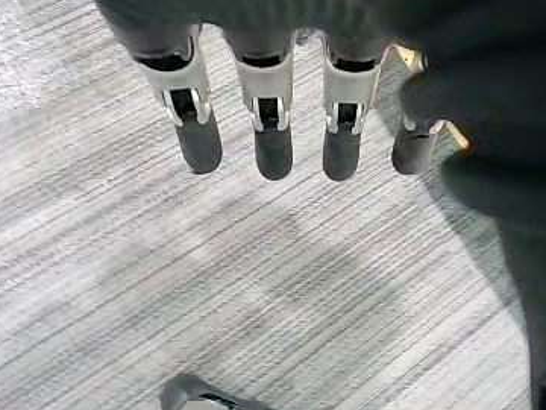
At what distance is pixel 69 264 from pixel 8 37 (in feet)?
0.927

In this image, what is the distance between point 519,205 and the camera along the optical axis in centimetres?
5.3

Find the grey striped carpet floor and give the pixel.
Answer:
[5, 246]

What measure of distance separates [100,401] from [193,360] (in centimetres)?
9.9

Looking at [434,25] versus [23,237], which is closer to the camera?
[434,25]

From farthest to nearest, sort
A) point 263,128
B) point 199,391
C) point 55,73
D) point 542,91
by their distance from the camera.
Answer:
1. point 55,73
2. point 199,391
3. point 263,128
4. point 542,91

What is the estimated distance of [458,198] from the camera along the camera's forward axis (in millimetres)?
65

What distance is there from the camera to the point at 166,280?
0.521 metres

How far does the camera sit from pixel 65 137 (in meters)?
0.559

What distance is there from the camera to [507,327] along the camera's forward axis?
53.3 centimetres

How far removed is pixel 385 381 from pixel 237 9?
50.3 centimetres

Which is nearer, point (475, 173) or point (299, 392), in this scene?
point (475, 173)

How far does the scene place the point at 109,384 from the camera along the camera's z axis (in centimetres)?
48.8

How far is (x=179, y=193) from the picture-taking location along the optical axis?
1.805ft

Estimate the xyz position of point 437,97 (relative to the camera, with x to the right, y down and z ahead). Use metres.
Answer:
(0.023, -0.015, 0.062)

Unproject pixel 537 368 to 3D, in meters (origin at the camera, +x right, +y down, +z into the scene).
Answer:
(0.039, 0.024, 0.063)

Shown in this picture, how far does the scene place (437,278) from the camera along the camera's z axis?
54.4cm

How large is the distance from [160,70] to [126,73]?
1.603 feet
